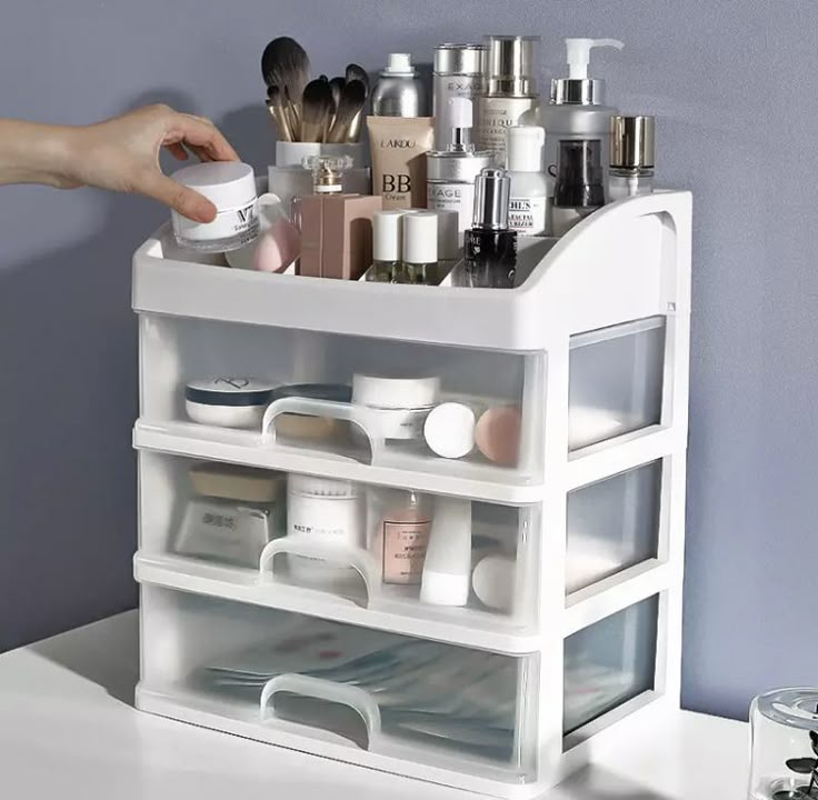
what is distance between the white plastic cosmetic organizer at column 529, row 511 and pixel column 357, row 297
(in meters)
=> About 0.171 m.
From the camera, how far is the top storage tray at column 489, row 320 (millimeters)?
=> About 1311 mm.
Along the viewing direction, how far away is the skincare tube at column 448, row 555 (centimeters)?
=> About 135.8 cm.
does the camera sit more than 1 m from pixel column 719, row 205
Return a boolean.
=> True
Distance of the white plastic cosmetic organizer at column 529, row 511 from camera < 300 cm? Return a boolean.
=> True
